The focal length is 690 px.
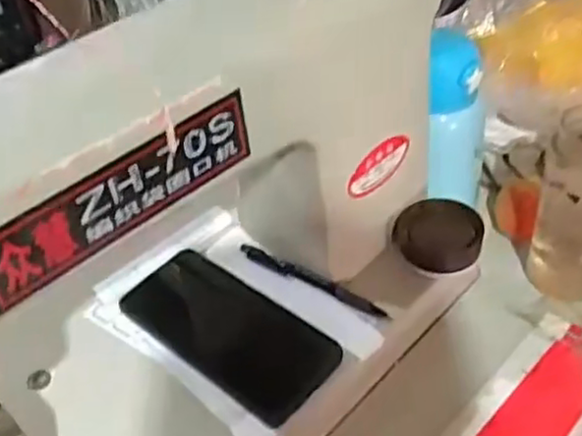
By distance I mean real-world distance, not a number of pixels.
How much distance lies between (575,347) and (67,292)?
40.4 centimetres

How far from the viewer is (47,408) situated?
0.48 meters

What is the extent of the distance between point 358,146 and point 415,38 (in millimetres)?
85

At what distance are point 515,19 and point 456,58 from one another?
12.7 centimetres

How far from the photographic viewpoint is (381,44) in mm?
465

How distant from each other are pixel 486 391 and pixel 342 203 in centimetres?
18.1

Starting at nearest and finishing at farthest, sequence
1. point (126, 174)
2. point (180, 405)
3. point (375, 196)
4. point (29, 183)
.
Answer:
point (29, 183) < point (126, 174) < point (180, 405) < point (375, 196)

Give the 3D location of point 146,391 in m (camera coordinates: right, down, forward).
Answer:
(-0.101, 0.122, 0.486)

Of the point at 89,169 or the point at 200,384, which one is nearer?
the point at 89,169

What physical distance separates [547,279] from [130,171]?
1.344ft

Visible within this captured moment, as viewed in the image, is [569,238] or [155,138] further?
[569,238]

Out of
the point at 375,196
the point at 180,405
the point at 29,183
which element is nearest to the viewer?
the point at 29,183

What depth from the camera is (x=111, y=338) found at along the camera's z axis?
52.0 centimetres

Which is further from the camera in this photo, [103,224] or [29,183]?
[103,224]

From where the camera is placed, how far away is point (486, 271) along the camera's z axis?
2.050ft

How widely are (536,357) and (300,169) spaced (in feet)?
0.79

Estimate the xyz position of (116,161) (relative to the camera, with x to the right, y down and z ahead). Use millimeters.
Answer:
(-86, -28, 342)

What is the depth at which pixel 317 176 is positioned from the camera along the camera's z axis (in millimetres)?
477

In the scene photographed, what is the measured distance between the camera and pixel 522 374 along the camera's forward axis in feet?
1.75

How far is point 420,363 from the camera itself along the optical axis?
1.785 ft

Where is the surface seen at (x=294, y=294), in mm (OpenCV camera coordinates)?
(3, 59, 541)

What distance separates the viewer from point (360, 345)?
50.1 centimetres

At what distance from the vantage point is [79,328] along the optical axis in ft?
1.74
